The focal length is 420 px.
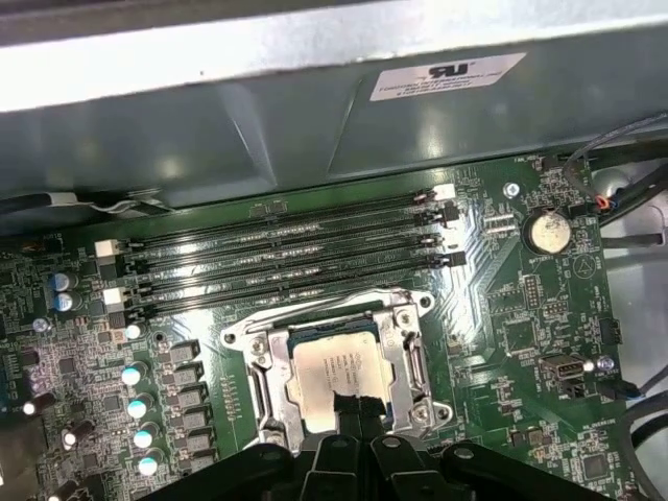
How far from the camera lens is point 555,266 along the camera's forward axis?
20.9 centimetres

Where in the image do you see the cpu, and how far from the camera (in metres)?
(325,368), 0.192 metres

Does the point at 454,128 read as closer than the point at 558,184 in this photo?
Yes

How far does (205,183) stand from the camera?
0.558ft

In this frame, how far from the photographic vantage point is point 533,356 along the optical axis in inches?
8.22

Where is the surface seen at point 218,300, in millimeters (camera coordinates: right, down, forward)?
(-54, 21, 195)

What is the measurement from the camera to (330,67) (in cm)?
4.9

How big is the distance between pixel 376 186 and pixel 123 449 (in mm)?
173

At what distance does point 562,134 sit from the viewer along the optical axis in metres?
0.177

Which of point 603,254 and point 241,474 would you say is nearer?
point 241,474

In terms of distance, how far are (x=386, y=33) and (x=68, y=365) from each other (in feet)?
0.677

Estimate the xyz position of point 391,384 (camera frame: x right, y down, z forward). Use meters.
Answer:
(0.028, 0.061, 0.196)

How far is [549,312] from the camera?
0.686ft

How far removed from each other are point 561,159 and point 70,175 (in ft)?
0.701

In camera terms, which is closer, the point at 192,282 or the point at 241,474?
the point at 241,474

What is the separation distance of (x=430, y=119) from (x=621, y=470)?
0.709 ft

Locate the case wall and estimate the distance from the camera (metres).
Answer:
(314, 125), 0.107 metres

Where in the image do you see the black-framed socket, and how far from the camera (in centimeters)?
(255, 388), 19.3 centimeters

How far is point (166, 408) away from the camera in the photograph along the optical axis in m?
0.194

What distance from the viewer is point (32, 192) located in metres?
0.137
